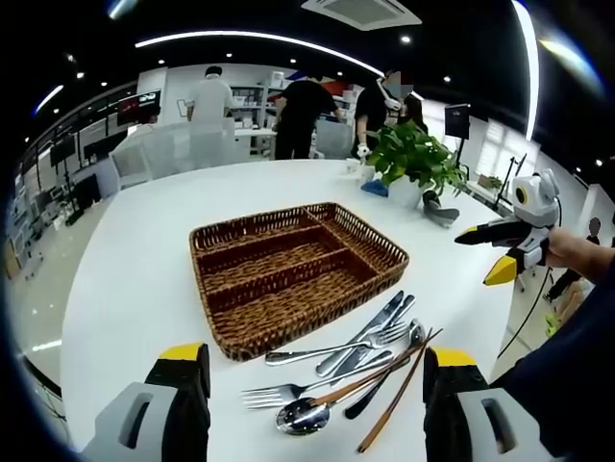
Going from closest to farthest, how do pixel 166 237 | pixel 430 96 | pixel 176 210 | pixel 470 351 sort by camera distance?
pixel 470 351
pixel 166 237
pixel 176 210
pixel 430 96

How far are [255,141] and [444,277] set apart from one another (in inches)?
113.16

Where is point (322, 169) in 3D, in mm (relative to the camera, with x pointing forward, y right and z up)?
(980, 19, 402)

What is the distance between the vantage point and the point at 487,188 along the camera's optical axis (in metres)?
2.643

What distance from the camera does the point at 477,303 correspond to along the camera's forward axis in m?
0.348

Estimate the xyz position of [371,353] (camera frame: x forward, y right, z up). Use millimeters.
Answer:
(247, 73, -144)

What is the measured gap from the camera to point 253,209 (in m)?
0.525

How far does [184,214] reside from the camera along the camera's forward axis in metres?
0.463

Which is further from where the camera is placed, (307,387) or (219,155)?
(219,155)

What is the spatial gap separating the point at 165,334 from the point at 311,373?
0.688 ft

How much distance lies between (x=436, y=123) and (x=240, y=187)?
17.683ft

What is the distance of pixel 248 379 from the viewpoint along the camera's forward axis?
7.62 inches

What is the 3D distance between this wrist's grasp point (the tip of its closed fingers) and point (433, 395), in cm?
8.4

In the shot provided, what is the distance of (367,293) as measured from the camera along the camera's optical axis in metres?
0.307

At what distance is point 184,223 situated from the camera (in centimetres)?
42.6

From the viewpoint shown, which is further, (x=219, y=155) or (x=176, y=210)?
(x=219, y=155)

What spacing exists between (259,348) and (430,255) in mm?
461

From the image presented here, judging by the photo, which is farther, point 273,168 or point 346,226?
point 273,168

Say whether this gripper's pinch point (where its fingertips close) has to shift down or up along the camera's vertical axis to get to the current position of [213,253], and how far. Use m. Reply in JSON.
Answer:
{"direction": "up", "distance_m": 0.043}

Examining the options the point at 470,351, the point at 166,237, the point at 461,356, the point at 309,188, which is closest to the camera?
the point at 461,356

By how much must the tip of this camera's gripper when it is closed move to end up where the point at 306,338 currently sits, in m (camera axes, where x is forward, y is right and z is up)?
(0.133, -0.015, -0.071)

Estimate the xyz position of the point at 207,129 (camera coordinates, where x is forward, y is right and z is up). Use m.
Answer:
(0.774, -0.560, 0.598)

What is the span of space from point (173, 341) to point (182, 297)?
0.261ft

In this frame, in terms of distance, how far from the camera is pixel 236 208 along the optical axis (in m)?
0.521

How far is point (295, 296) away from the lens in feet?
1.004

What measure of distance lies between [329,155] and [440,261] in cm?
182.0

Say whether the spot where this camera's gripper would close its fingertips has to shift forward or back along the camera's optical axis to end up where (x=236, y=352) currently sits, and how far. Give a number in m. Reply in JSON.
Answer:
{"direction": "forward", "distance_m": 0.071}
